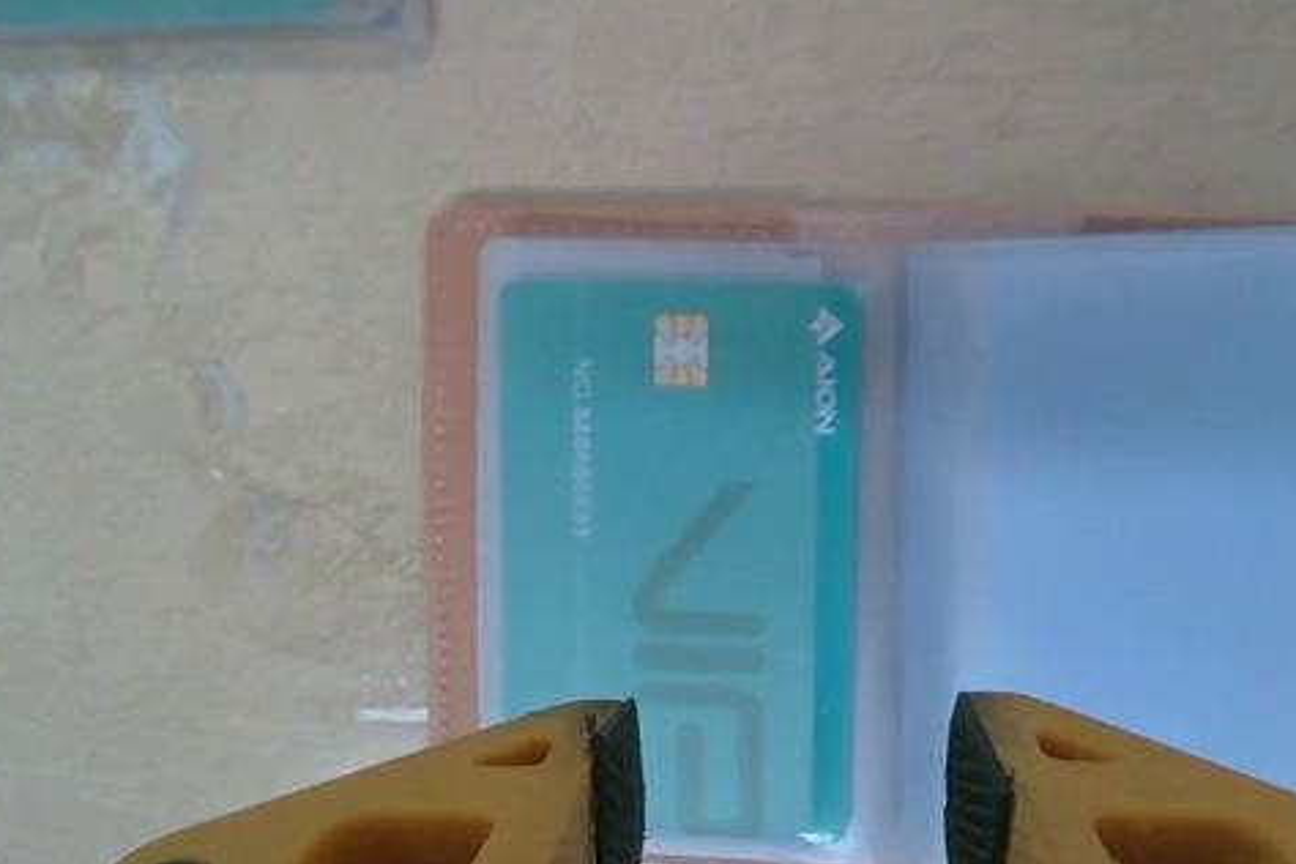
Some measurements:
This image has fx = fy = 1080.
* **estimated 3D distance, the teal credit card at (676, 416) to the card holder at (974, 307) (centimeters):** 4.8
* **max dimension of the teal credit card (centimeters):** 8.5
* **depth to the card holder at (974, 307) (centimeters):** 16.3
